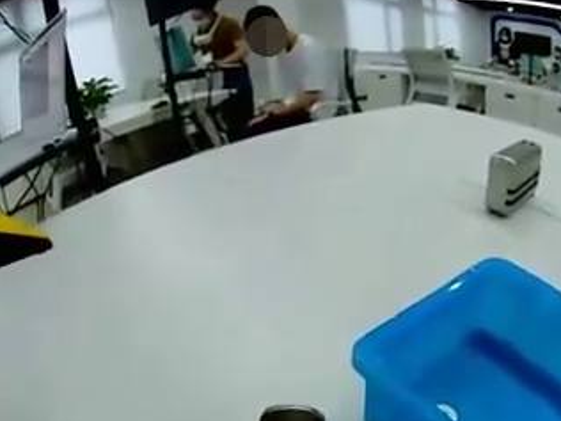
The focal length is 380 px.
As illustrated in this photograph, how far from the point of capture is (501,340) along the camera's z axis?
0.19 metres

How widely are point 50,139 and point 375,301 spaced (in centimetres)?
61.6

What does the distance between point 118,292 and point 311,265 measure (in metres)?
0.17

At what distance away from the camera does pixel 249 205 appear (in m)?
0.44

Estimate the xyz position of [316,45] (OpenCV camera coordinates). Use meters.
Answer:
(0.190, -0.929, 1.934)

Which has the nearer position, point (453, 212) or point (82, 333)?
point (82, 333)

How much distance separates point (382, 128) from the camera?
2.455 ft

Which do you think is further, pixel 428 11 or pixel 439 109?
pixel 428 11

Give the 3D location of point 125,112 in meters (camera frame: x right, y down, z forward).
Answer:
(-1.018, -0.709, 2.333)

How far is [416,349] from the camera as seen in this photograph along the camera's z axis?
6.60 inches

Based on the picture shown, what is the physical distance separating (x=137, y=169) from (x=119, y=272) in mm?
2116

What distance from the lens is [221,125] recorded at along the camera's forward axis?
240.3 centimetres

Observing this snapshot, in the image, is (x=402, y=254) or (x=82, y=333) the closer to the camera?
(x=82, y=333)

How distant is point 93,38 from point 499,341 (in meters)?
4.55

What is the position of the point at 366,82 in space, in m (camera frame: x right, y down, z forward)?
(0.720, -1.147, 3.094)

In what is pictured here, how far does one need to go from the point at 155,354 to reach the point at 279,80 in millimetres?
2058

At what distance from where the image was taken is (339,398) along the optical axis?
181 millimetres

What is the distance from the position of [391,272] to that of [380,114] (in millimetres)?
694

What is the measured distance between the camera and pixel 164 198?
510mm

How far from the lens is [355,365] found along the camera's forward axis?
141 millimetres

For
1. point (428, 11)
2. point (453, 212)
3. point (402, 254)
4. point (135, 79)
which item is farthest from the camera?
point (428, 11)

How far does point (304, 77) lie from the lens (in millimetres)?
1964

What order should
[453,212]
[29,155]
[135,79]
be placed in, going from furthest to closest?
[135,79] > [29,155] > [453,212]
